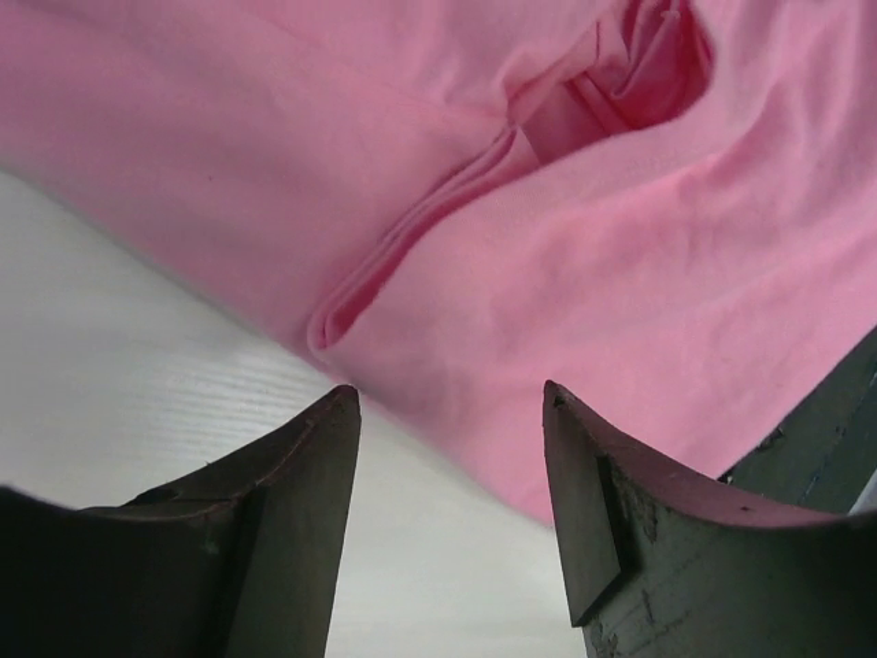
The Euclidean distance from the gripper fingertips to the pink cloth located at 467,202 is 5.8 cm.
